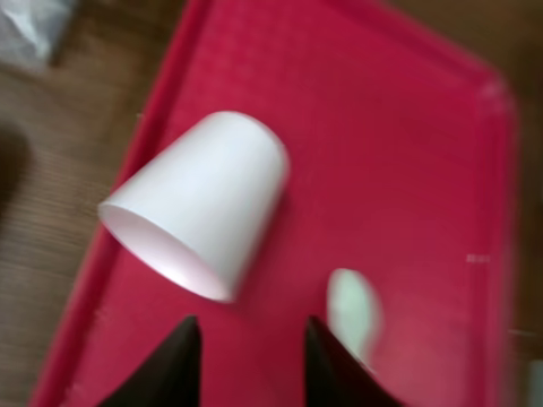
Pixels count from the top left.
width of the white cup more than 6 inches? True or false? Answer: false
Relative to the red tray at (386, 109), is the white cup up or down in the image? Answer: down
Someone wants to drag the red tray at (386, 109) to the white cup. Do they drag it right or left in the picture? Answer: left
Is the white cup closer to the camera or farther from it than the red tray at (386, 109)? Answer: closer
